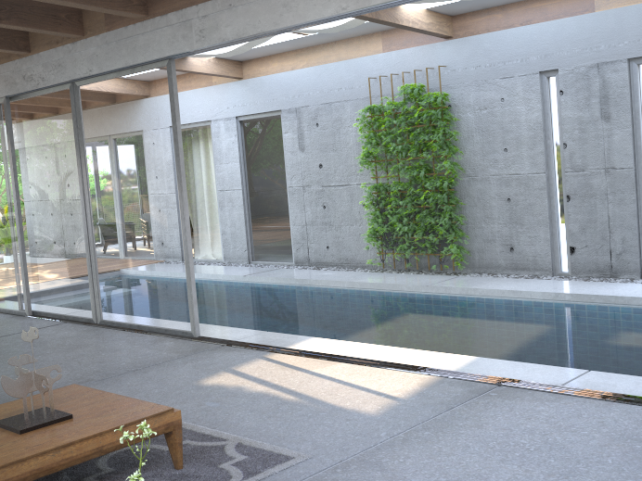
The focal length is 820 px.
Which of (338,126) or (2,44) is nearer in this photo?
(2,44)

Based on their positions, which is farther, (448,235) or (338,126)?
(338,126)

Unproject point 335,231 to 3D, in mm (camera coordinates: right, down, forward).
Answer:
(219, -142, 12395)

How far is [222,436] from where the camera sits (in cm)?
509

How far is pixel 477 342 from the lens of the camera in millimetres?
7218

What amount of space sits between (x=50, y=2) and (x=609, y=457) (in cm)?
583

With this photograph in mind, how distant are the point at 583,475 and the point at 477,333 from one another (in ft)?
11.8

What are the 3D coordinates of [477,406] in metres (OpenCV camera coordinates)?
(0.99, 1.05, 5.24)

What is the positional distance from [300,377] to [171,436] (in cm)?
189

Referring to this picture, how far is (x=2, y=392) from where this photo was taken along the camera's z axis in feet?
21.9

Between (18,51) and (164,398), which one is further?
(18,51)

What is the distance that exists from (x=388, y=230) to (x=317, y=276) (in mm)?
1212

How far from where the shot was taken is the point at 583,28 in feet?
30.4

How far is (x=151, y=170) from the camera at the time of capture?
8359 millimetres

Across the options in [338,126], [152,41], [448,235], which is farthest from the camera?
[338,126]

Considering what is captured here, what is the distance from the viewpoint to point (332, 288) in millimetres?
10972

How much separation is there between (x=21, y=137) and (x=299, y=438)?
678 centimetres

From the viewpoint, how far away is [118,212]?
29.1ft

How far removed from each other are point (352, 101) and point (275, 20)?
5241mm

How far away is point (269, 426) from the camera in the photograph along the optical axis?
5210 millimetres

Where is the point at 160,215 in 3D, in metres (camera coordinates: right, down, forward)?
(-1.62, -0.26, 8.36)

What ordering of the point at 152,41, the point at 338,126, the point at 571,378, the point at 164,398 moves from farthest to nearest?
the point at 338,126
the point at 152,41
the point at 164,398
the point at 571,378

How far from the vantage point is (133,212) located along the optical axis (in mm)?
8689
